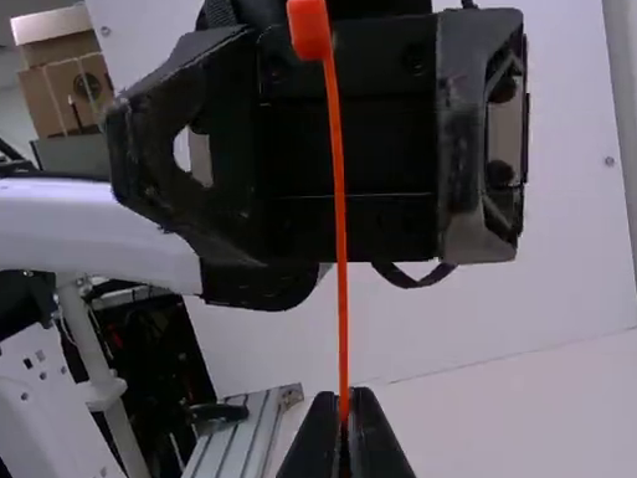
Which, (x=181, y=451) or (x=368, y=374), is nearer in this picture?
(x=368, y=374)

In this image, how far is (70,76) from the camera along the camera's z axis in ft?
8.50

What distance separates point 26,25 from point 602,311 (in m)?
2.92

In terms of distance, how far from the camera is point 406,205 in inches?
5.53

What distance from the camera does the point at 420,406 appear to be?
77.9 centimetres

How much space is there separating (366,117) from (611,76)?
776mm

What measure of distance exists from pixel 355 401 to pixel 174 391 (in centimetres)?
192.2

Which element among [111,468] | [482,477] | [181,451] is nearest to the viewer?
[111,468]

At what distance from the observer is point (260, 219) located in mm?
141

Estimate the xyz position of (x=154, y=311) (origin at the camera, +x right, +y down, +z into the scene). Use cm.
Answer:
(-59.7, 26.4, 181.5)

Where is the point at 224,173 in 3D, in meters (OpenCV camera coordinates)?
(-0.026, -0.018, 0.136)

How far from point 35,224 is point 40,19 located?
283.5 centimetres

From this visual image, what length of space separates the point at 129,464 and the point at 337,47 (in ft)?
4.25

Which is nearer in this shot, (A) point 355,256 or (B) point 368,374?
(A) point 355,256

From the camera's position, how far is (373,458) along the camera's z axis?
6.6 centimetres

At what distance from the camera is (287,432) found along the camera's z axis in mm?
808

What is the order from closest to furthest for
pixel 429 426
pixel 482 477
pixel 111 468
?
pixel 111 468 < pixel 482 477 < pixel 429 426

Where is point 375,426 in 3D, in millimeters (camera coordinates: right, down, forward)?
(9, 29, 75)

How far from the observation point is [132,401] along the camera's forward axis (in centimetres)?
188.8

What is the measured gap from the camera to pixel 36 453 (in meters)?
0.35

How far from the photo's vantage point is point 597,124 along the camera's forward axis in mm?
752

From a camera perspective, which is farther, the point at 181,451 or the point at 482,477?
the point at 181,451

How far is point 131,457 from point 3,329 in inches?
39.10
